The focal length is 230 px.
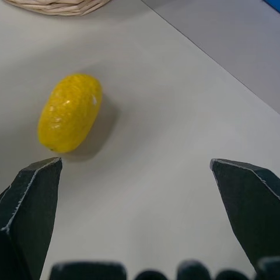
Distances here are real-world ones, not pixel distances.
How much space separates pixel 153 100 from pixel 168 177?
0.287 feet

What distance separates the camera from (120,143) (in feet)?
0.74

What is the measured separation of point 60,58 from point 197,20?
203 mm

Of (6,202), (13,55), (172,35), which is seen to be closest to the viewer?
(6,202)

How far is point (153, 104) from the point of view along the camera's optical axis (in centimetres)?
25.4

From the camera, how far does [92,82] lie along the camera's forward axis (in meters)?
0.20

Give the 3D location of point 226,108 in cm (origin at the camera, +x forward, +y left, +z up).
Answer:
(27.5, -9.9, 3.6)

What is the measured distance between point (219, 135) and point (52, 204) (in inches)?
8.30

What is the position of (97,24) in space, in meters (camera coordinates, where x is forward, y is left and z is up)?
(0.287, 0.053, 0.147)

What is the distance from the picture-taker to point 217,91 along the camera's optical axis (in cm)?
28.4

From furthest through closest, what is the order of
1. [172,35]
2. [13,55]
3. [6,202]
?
[172,35] → [13,55] → [6,202]

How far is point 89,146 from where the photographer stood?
0.711ft

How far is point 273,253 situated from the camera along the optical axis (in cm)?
7.0

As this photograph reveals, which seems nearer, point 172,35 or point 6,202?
point 6,202

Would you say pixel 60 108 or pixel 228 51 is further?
pixel 228 51

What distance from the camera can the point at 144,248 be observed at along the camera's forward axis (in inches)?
7.29

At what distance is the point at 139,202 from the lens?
0.20 metres

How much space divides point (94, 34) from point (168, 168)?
186 mm

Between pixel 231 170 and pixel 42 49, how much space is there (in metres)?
0.24

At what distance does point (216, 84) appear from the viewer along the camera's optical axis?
28.8 cm

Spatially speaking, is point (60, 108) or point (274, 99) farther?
point (274, 99)

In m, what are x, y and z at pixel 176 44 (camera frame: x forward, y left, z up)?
(0.303, -0.047, 0.124)

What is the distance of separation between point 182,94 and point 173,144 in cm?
6.7
